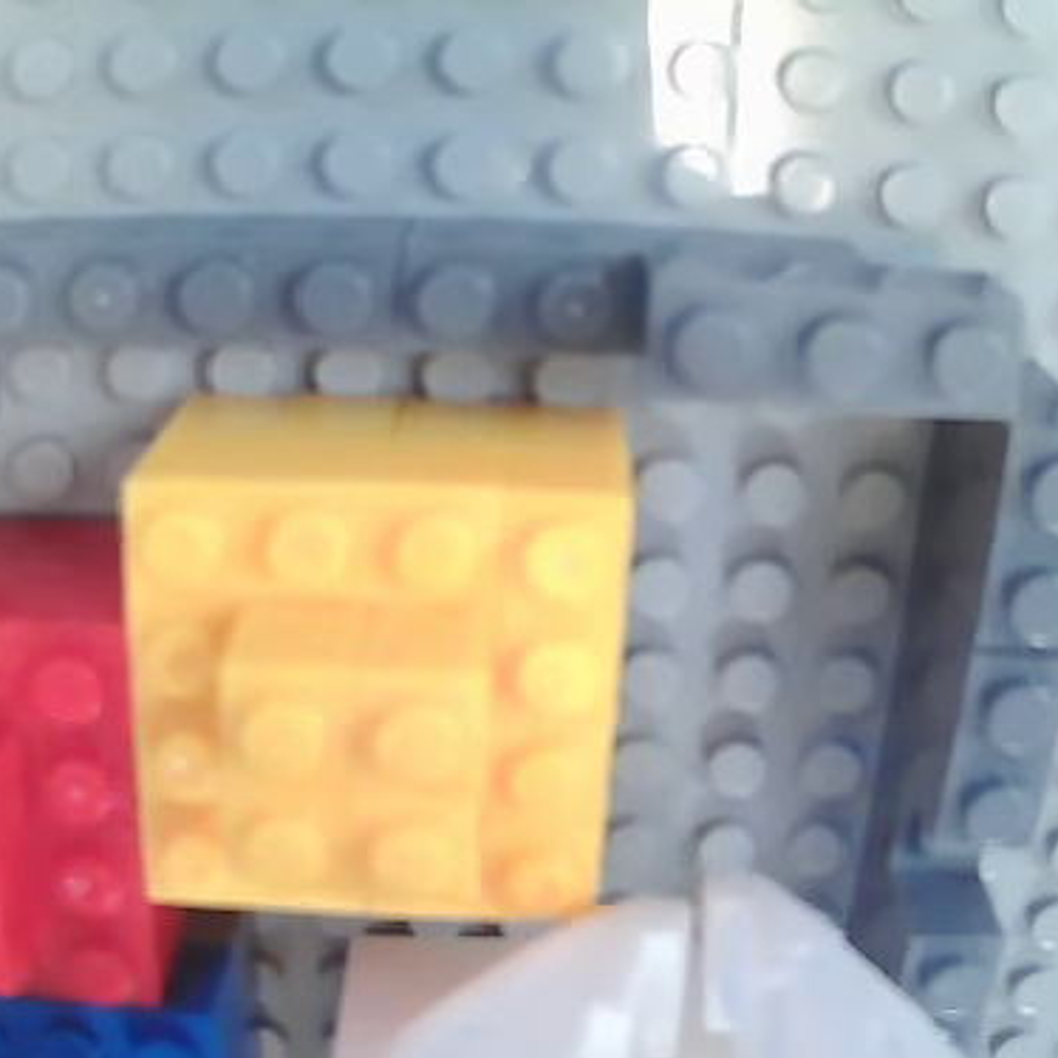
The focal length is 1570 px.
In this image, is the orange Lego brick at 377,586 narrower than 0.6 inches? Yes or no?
no

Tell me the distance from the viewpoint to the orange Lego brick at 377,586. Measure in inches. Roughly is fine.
4 inches

